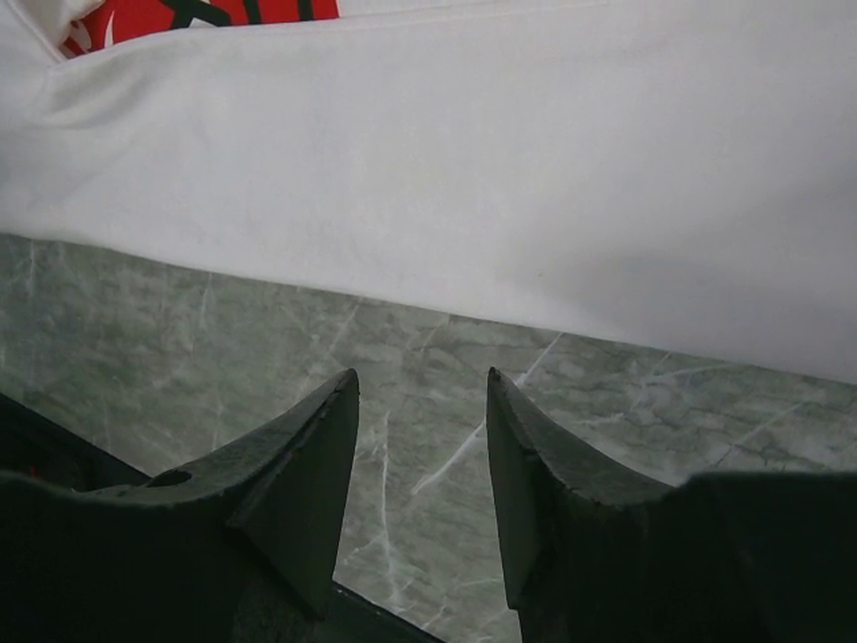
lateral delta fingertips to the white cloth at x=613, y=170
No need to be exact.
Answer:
6 cm to the right.
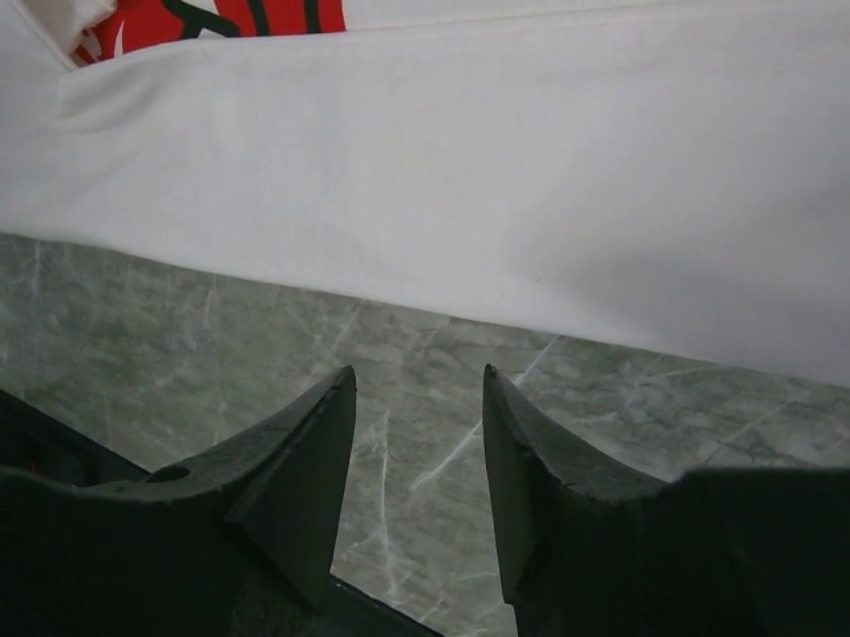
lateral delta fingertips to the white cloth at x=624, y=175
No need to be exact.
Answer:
7 cm to the right.
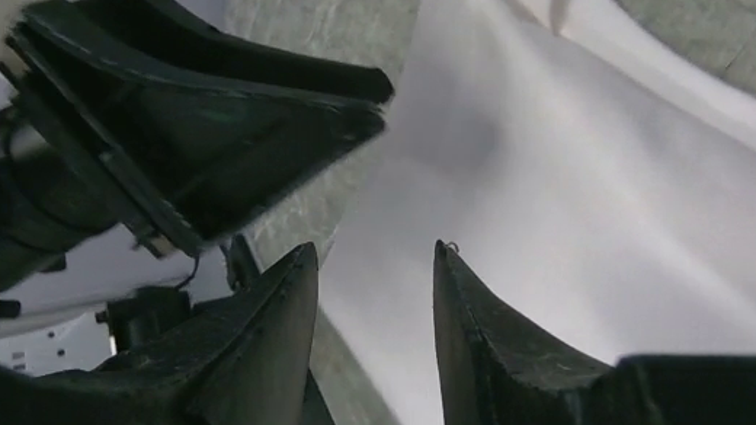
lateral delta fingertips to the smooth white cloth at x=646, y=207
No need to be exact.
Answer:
9 cm to the right.
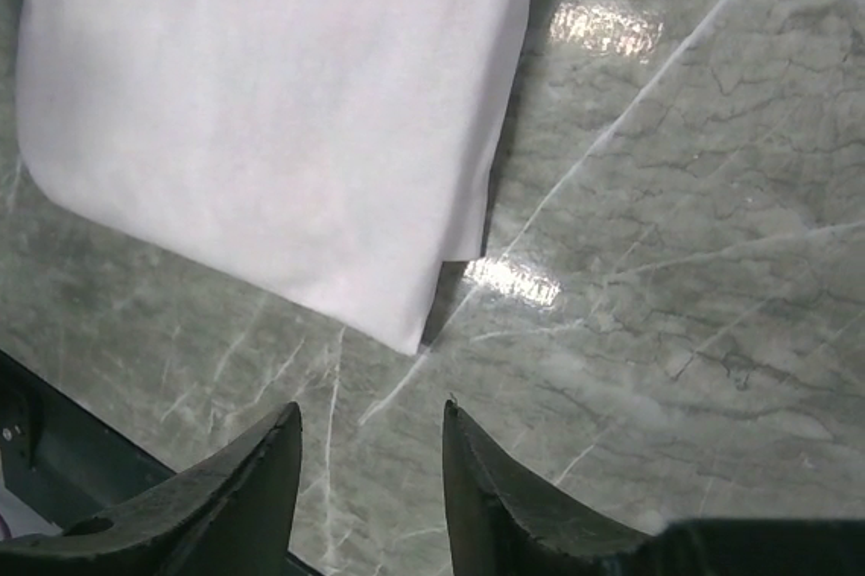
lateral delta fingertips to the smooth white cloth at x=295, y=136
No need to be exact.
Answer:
4 cm to the left.
